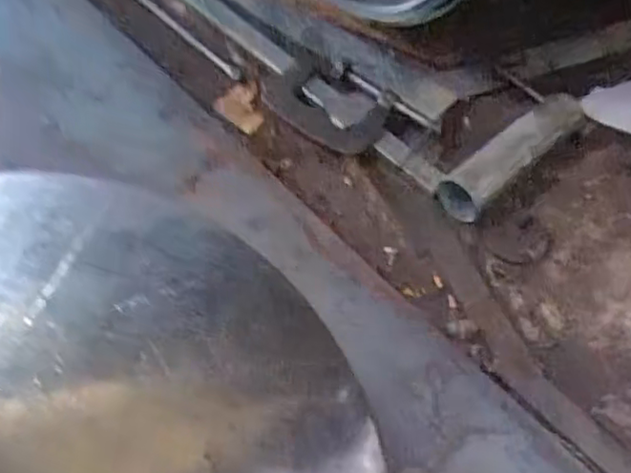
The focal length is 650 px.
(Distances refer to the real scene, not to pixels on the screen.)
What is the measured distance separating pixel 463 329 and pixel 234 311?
485 millimetres

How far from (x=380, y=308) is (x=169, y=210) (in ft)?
1.598

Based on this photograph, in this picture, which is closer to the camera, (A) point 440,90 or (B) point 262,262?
(B) point 262,262

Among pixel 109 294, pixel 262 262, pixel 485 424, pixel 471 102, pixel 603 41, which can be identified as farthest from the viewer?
pixel 603 41

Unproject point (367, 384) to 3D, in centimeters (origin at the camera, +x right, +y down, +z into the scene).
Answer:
(9.9, 28.5, 125.1)

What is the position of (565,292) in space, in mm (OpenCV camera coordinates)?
(554, 124, 1443)

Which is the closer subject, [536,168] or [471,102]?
[536,168]

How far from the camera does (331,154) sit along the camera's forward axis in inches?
60.29

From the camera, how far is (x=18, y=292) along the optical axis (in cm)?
106.4

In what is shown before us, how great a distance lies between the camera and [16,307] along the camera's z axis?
1.029 meters

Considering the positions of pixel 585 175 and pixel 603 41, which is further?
pixel 603 41

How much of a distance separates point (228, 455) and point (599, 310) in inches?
34.21

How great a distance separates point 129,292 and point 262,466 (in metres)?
0.375

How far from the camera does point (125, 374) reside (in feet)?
3.406

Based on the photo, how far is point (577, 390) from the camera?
131.1 cm

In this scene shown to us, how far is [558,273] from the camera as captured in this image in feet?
4.772

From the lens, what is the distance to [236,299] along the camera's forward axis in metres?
1.240

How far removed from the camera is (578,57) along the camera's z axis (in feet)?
6.106

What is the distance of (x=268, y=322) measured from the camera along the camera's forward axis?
47.70 inches

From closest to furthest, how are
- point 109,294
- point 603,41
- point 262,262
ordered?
point 109,294 < point 262,262 < point 603,41

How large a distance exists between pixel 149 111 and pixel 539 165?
920mm

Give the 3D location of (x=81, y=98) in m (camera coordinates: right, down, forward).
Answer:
(-0.571, -0.337, 1.591)

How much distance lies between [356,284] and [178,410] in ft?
1.506
